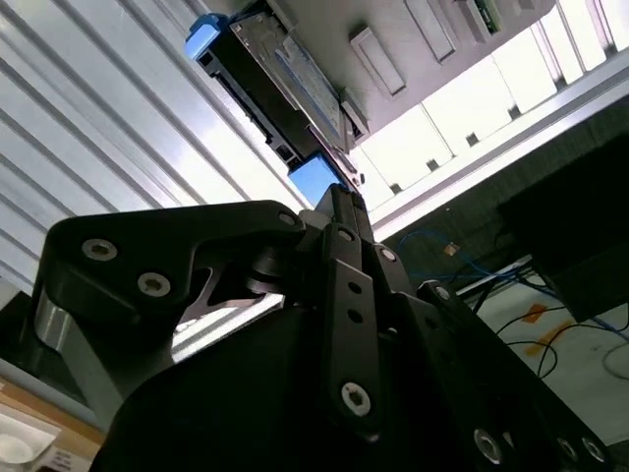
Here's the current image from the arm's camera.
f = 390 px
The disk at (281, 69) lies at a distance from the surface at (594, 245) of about 109.1 centimeters.
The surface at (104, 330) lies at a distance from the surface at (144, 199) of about 34.4 centimeters.
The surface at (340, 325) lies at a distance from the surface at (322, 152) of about 12.7 centimeters.
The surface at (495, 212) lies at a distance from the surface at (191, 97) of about 119.7 centimeters.
